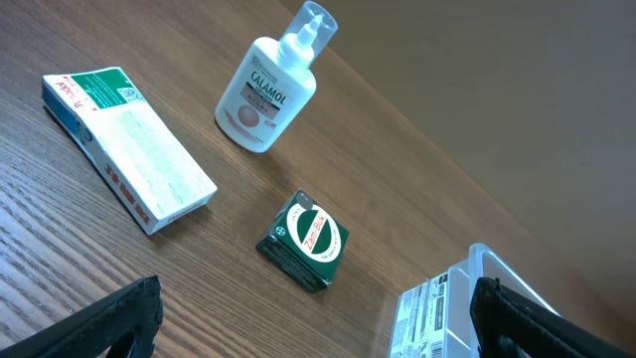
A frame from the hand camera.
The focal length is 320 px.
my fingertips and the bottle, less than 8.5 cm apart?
Nope.
